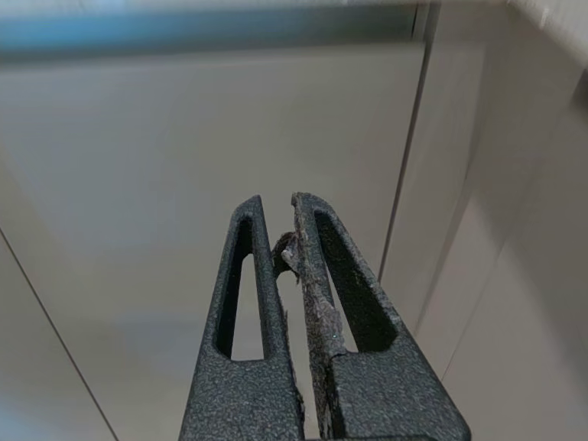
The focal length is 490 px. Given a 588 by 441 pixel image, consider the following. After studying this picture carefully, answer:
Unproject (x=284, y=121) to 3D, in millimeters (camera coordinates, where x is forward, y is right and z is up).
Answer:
(329, -8, 66)

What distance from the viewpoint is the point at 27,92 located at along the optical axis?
0.294 m

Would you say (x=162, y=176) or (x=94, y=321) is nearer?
(x=162, y=176)

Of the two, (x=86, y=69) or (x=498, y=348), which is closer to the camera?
(x=86, y=69)

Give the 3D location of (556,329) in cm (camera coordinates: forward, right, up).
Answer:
(29.3, 14.8, -6.2)

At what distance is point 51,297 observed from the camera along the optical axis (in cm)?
43.6

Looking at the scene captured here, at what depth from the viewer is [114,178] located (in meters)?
0.348

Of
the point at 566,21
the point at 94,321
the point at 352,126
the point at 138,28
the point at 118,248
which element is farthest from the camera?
the point at 94,321

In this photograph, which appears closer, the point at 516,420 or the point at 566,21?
the point at 566,21

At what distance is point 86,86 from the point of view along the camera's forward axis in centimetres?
29.7

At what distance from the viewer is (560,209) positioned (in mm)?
280

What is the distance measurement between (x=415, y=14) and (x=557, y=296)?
177 millimetres

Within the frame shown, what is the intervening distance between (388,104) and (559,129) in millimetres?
101

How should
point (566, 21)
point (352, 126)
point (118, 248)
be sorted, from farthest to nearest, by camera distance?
point (118, 248) > point (352, 126) > point (566, 21)

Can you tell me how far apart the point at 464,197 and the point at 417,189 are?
0.115ft

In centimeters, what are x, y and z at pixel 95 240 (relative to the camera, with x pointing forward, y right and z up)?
(38.9, -16.2, -1.6)

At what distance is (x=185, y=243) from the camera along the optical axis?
40.1cm

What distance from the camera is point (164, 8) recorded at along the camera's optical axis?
0.838 feet

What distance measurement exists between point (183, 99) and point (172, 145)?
0.037m

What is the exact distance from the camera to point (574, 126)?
261 millimetres

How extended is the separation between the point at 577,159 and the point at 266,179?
0.633 feet

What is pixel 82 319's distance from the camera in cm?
46.2

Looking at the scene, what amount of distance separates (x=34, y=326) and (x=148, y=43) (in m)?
0.327
